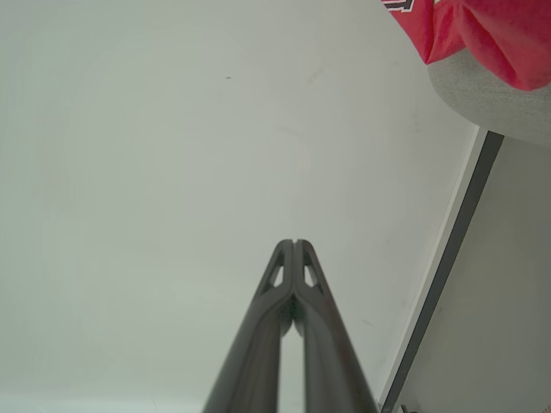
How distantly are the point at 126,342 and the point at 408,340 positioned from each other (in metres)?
0.824

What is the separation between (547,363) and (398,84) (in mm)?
588

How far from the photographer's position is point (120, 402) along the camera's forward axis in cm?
93.3

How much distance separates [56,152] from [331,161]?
57.6 cm

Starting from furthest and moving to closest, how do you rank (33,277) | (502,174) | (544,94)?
1. (33,277)
2. (502,174)
3. (544,94)

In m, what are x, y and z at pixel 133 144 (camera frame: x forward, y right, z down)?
(0.628, -0.292, -0.126)

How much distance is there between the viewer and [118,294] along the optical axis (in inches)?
30.34

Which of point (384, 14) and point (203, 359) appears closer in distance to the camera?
point (384, 14)

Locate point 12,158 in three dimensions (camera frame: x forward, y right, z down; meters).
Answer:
(0.643, -0.556, -0.100)

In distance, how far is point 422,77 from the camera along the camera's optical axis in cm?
56.0

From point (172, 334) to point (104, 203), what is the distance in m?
0.405

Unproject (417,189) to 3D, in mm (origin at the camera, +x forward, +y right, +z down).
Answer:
(641, 322, -38)

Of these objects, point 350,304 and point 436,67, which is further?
point 350,304

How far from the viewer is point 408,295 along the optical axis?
748 mm

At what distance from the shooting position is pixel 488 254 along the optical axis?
2.063 ft

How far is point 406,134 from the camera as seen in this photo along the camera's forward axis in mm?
600

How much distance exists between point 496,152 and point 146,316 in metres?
0.955

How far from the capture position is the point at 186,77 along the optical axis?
22.78 inches

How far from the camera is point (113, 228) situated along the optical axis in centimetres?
70.0

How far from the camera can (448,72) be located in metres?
0.300

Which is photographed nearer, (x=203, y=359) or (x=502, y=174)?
(x=502, y=174)

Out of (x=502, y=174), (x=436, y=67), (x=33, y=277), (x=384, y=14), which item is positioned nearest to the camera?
(x=436, y=67)

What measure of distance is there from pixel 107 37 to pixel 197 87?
174mm
